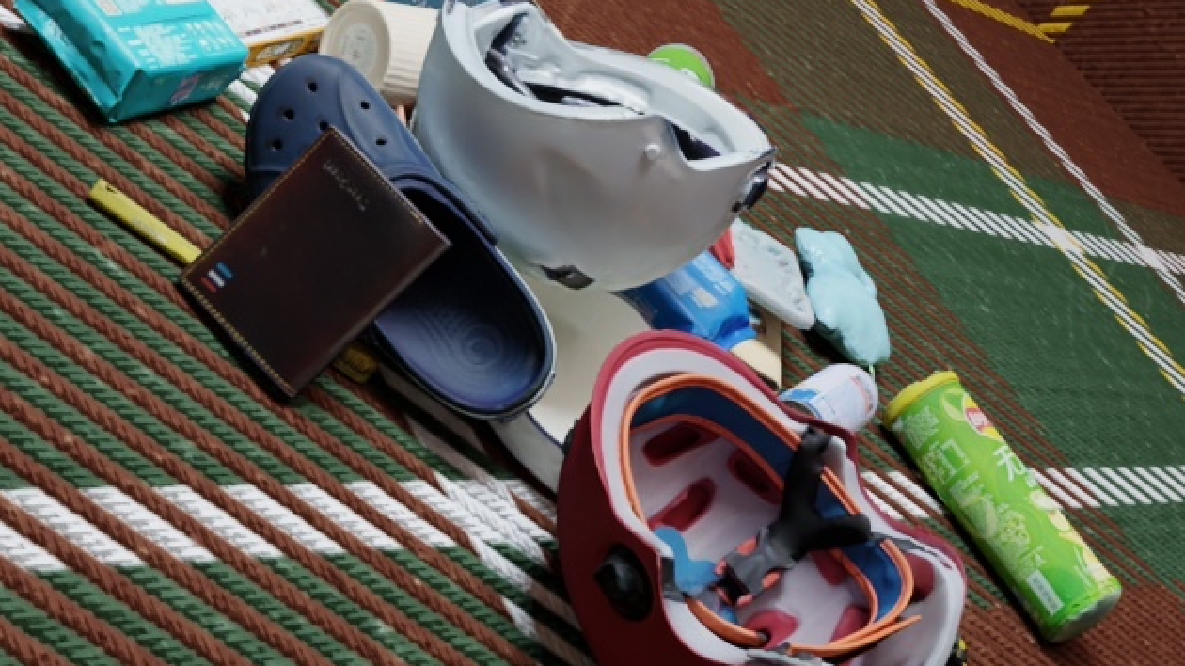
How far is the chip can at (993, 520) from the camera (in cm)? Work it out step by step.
Edges: (907, 387), (1092, 627)
True span parallel to the image plane ≈ 23.8 cm
Apparent span = sqrt((1092 - 907)^2 + (627 - 387)^2) = 303 px
Focal length ≈ 1730 px
Distance = focal length * true span / apparent span = 1730 * 23.8 / 303 = 135.9 cm
